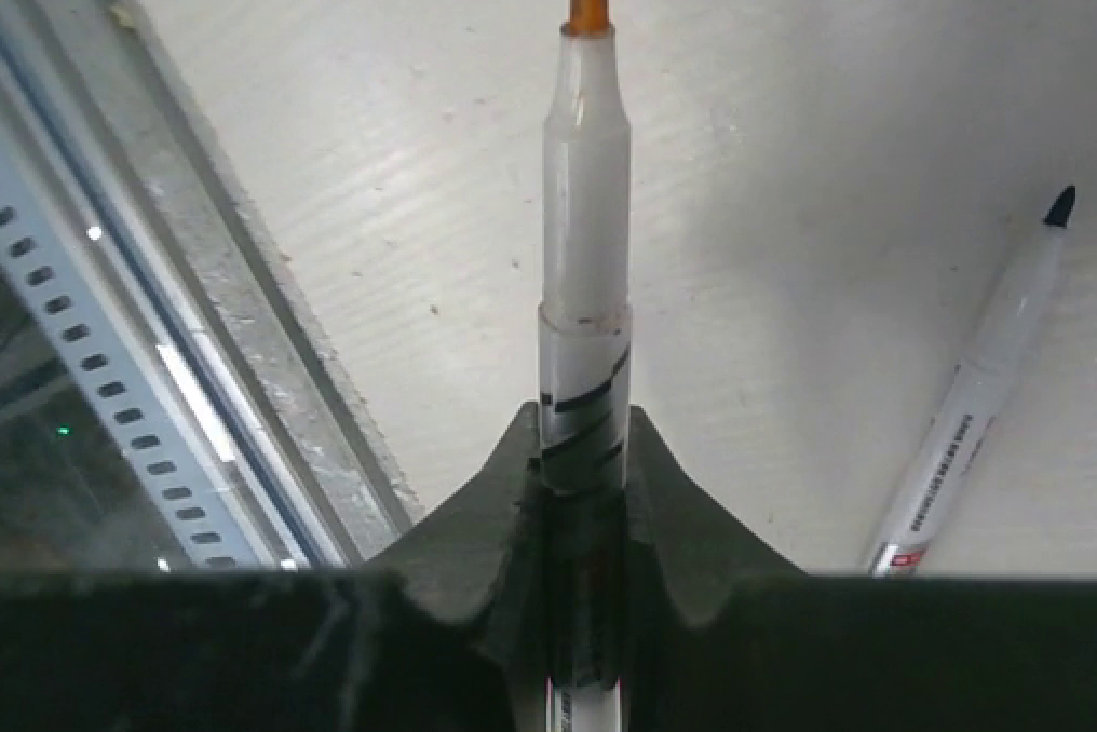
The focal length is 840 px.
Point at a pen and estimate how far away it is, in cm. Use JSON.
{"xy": [987, 370], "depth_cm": 15.9}
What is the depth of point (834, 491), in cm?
19.0
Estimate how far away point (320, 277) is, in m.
0.224
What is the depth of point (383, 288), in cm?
21.7
